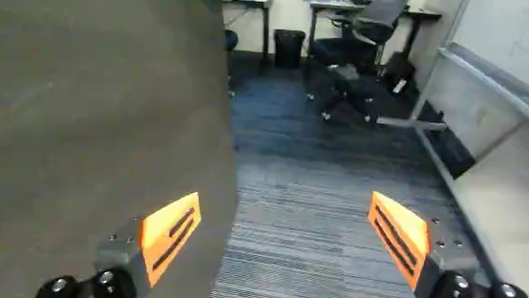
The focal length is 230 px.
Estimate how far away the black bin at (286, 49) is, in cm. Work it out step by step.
Real span: about 31.4 cm
Endpoints: (275, 49), (301, 49)
Span in pixels = 301 - 275 = 26 px
Distance from the camera = focal length * real span / span in pixels = 230 * 31.4 / 26 = 277.8 cm
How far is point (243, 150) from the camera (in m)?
1.601
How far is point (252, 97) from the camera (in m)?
2.217
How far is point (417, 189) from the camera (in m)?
1.389
